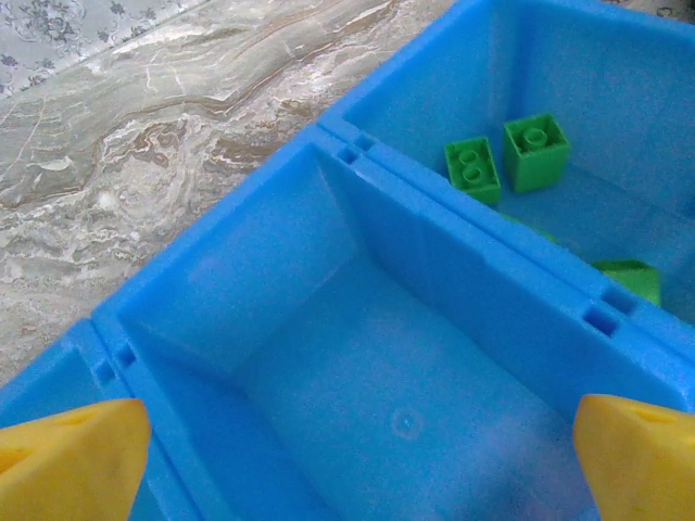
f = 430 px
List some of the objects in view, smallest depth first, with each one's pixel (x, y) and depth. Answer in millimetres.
1. blue plastic bin: [76, 371]; 201 mm
2. green toy brick: [640, 278]; 230 mm
3. blue plastic bin: [619, 81]; 242 mm
4. blue plastic bin: [330, 340]; 276 mm
5. green toy brick: [536, 148]; 279 mm
6. green toy brick: [471, 169]; 298 mm

